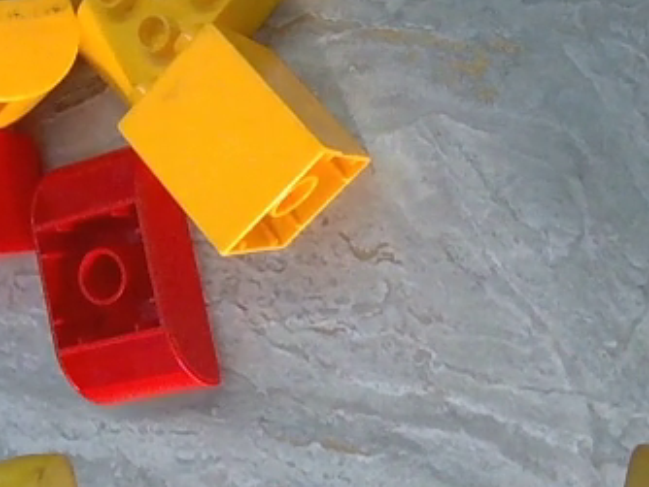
Given the red rounded brick near 119,278, is the yellow sloped brick near 241,138 left or right of it in the image?
Answer: Right.
Direction in the image for moving the red rounded brick near 119,278 to the yellow sloped brick near 241,138? Answer up or down.
Answer: Up.
I'm curious, is the red rounded brick near 119,278 wider than 50 mm?
Answer: No.
